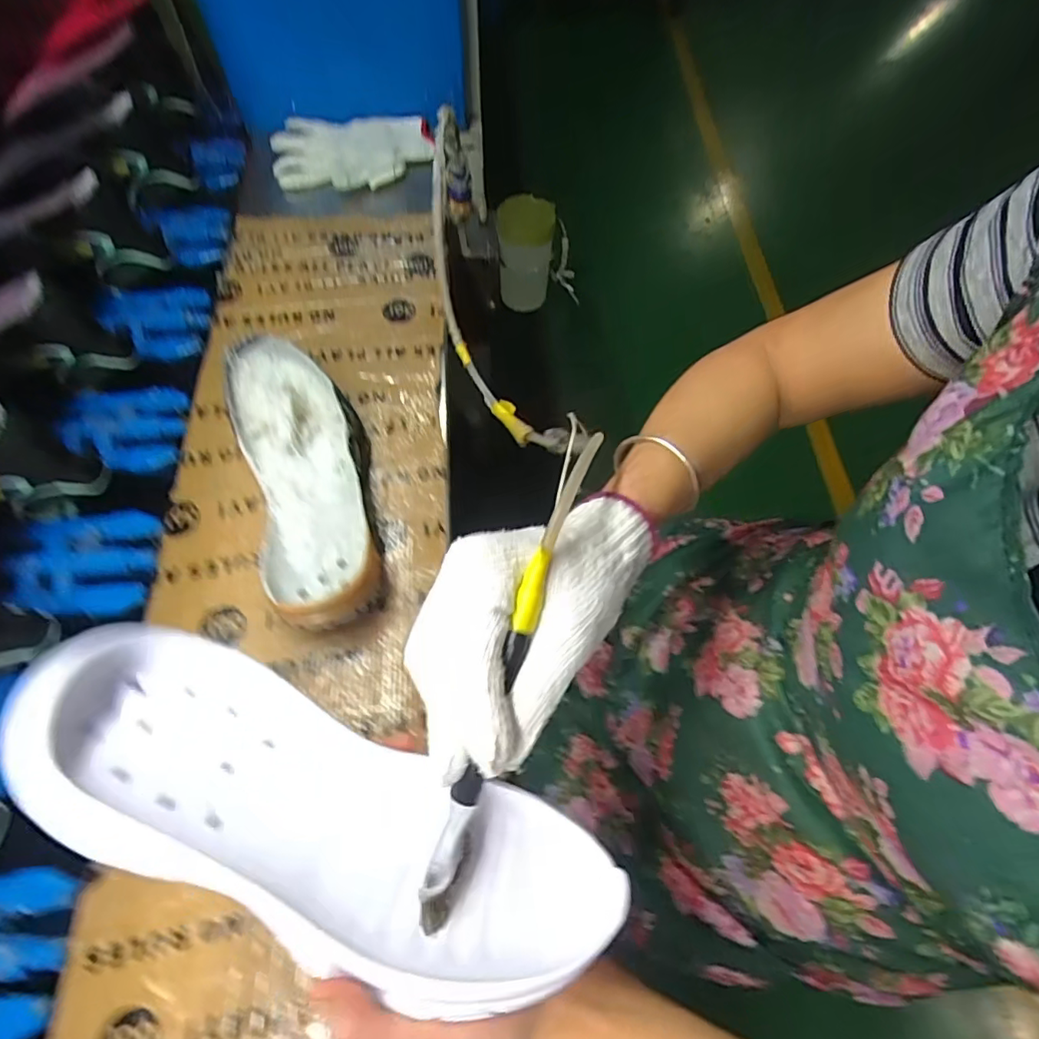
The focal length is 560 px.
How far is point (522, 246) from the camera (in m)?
0.74
